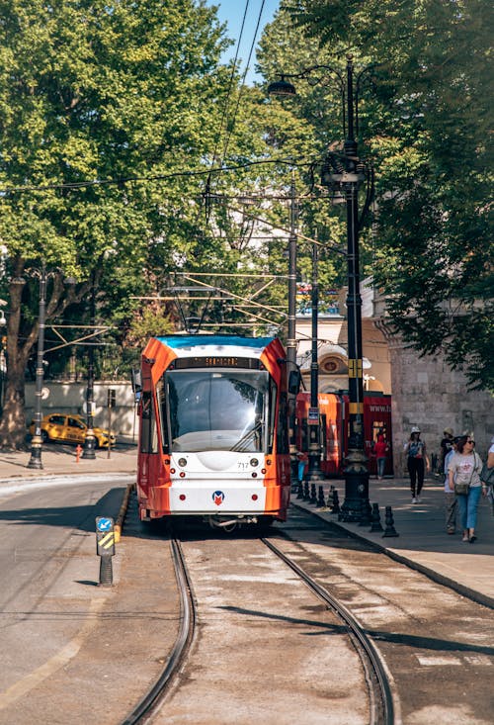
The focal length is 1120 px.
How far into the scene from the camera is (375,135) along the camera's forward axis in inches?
1029

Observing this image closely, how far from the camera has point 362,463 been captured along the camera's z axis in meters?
23.5

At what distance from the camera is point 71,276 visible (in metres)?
50.3

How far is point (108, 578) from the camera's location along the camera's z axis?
48.6 feet

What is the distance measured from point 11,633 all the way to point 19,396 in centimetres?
4477

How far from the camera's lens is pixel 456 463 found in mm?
19250

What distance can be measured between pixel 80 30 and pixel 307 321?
81.0ft

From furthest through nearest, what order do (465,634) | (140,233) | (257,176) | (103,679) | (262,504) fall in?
(257,176) > (140,233) > (262,504) > (465,634) > (103,679)

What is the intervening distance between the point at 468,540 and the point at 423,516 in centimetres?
561

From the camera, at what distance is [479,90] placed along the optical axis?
58.9ft

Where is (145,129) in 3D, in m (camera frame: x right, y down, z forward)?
(-4.49, -10.34, 49.62)

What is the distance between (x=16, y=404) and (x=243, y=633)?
4528 cm

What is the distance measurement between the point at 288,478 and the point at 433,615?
8277 mm

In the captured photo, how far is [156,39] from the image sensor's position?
5078 cm

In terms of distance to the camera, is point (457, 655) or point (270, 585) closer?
point (457, 655)

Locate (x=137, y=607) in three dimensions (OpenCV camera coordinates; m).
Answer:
(-1.28, 2.88, 13.15)

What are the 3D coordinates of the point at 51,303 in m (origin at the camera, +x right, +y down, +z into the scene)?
(-9.63, -2.93, 55.25)

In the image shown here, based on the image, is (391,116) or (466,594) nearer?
(466,594)

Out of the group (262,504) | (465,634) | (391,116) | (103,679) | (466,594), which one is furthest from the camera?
(391,116)

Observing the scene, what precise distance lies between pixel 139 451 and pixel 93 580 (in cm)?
617

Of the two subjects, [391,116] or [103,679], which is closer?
[103,679]

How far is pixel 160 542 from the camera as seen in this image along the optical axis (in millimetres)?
20359

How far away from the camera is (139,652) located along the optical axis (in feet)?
34.5
